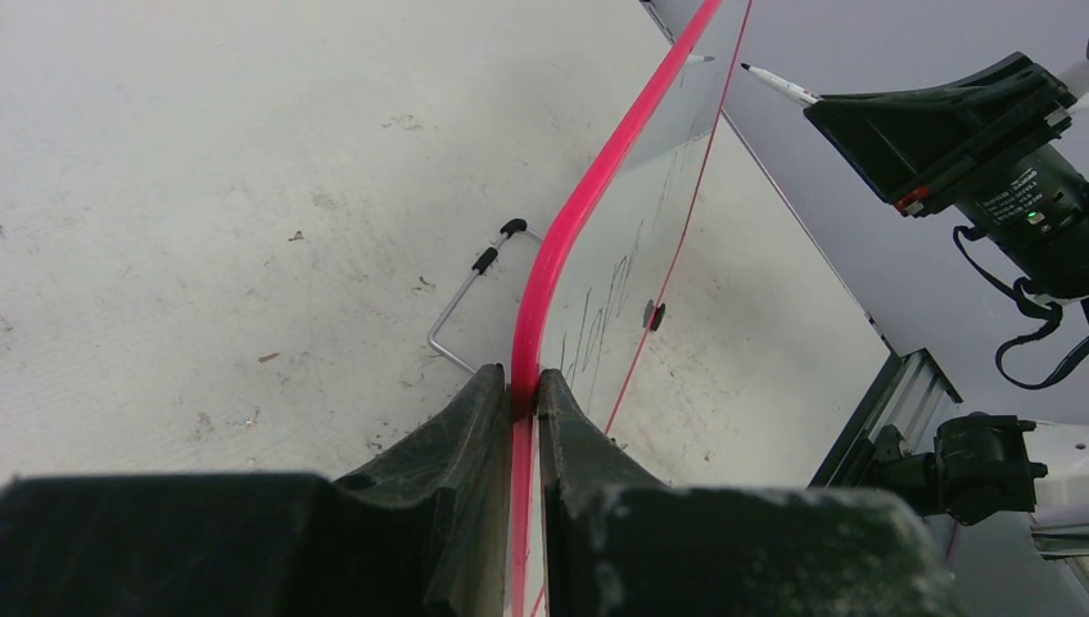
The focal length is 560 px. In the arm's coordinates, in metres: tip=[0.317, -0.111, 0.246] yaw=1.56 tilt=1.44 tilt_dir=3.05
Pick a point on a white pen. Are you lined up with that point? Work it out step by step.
White pen: pixel (787, 89)
Spot straight below the gripper: (326, 517)
Error right in the image ≈ 0.206 m
Error up in the image ≈ 0.266 m
Image right, in the arm's axes = (cos(yaw), sin(yaw)) = (cos(1.56), sin(1.56)) = (0.011, 1.000)
Image up, in the arm's axes = (-sin(yaw), cos(yaw)) = (-1.000, 0.011)
Move = error right × image right + error up × image up = 0.206 × (0.011, 1.000) + 0.266 × (-1.000, 0.011) = (-0.264, 0.209) m
New position = tip + move = (0.317, -0.111) + (-0.264, 0.209) = (0.053, 0.098) m
Distance to move = √((-0.264)² + 0.209²) = 0.337 m
Lined up (within 0.02 m)? 0.337 ≥ 0.02, so no
